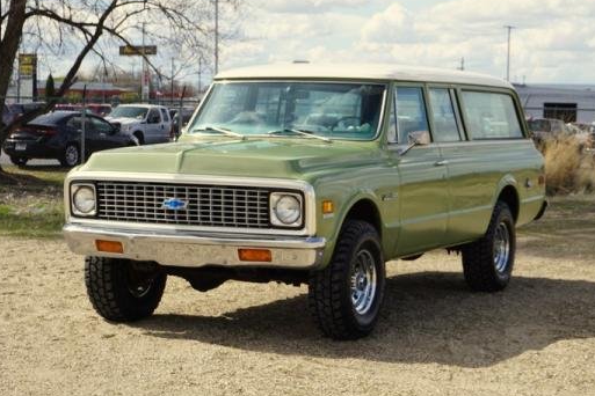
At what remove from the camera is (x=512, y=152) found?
1191 centimetres

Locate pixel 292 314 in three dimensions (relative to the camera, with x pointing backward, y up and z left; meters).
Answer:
(-10.10, -0.88, 0.04)

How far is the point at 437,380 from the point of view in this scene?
7676mm

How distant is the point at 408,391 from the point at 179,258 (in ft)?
6.23

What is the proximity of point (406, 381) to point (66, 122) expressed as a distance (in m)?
24.5

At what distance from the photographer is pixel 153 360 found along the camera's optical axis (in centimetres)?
805

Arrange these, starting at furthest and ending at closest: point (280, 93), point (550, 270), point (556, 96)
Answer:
point (556, 96) > point (550, 270) > point (280, 93)

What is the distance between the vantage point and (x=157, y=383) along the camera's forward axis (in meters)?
7.41

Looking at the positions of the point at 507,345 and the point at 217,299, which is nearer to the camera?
the point at 507,345

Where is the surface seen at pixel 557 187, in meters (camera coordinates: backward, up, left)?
(-23.47, 0.19, -4.58)

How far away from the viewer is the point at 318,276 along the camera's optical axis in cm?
852

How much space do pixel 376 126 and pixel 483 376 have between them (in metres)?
2.38

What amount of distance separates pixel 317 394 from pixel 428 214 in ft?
10.1

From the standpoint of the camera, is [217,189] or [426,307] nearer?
[217,189]

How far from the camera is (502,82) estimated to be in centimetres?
1226

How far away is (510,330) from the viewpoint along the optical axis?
950 cm

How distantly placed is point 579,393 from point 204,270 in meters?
2.63

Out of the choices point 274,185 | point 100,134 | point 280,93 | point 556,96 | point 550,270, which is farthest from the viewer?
point 556,96

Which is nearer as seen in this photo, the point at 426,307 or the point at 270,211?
the point at 270,211

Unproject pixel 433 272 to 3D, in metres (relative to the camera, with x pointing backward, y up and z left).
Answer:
(-12.97, -0.73, -1.32)

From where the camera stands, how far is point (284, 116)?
9.72 meters

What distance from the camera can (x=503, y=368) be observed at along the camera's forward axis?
317 inches

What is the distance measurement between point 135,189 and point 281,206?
1060 mm
